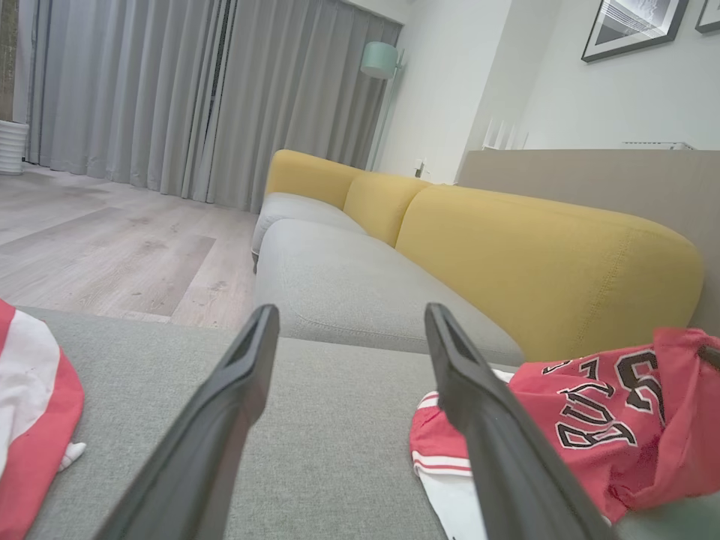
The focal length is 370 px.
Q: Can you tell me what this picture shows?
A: A gripper's two grey fingers reach over a grey cushioned surface with red and white fabric on either side, in a living room with a yellow and grey sofa and long grey curtains.
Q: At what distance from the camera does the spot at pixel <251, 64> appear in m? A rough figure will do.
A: 3.3
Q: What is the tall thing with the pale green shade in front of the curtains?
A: A floor lamp
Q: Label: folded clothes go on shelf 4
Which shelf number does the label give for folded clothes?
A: Shelf 4
